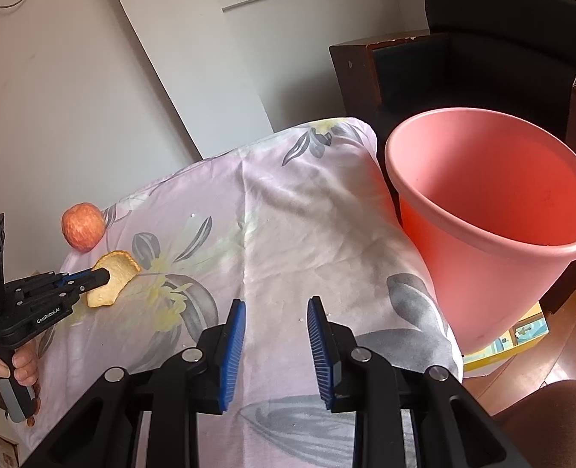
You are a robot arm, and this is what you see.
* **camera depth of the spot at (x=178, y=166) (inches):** 37.5
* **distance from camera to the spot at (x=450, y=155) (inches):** 10.6
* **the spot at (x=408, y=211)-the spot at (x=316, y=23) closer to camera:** spot at (x=408, y=211)
